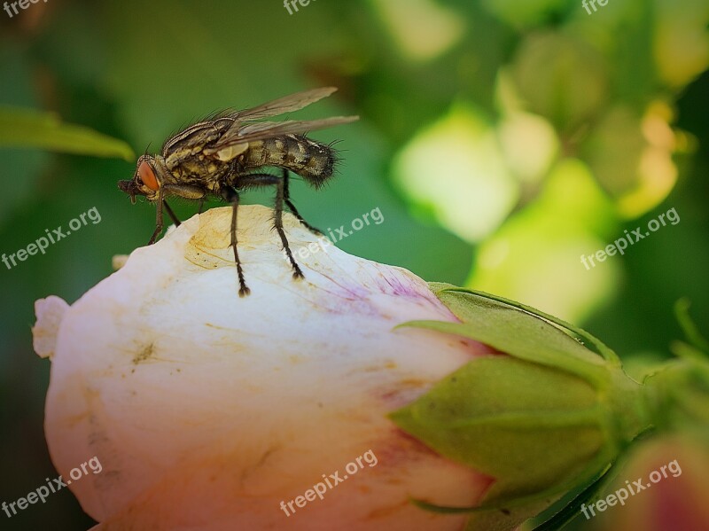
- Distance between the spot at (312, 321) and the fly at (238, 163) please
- 1.7 cm
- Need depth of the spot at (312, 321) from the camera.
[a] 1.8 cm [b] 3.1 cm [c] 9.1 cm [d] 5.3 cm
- d
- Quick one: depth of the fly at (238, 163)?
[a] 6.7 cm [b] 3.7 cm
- a
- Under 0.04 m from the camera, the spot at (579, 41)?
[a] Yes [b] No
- b
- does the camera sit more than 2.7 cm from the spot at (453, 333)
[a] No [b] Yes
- b
